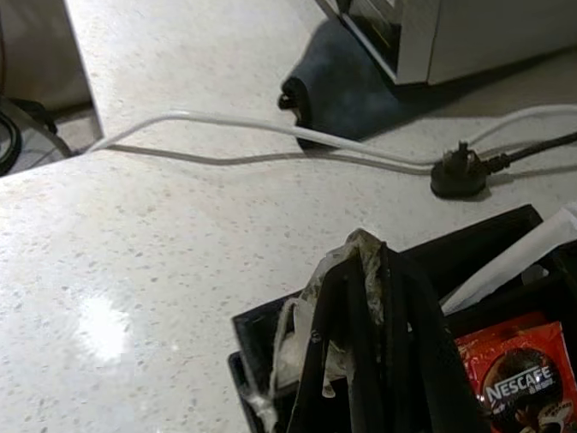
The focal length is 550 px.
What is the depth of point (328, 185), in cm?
39.7
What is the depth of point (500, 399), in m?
0.271
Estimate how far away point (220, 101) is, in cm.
45.0
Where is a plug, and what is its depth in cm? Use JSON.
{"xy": [461, 172], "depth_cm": 38.7}
